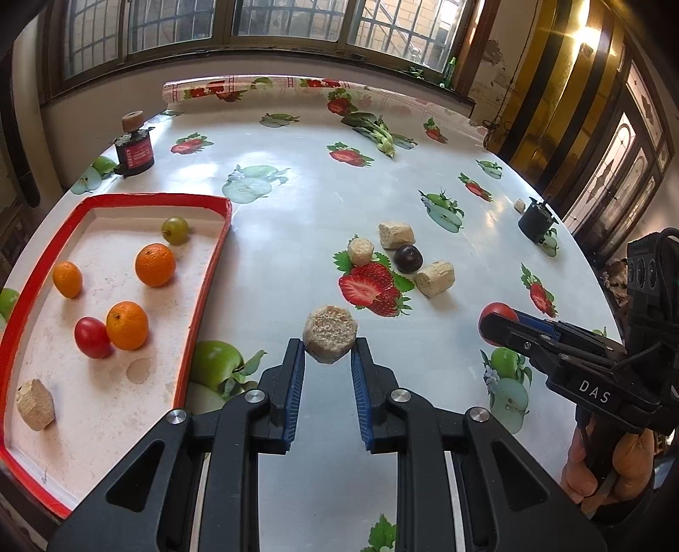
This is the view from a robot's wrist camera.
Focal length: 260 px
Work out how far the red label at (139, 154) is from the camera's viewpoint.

Around 27 centimeters.

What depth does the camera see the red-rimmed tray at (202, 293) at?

Around 17 centimeters.

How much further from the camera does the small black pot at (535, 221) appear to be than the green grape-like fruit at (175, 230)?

Around 14 centimeters.

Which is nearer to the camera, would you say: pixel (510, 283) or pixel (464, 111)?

Pixel (510, 283).

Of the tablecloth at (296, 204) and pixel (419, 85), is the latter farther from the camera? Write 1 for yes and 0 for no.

1

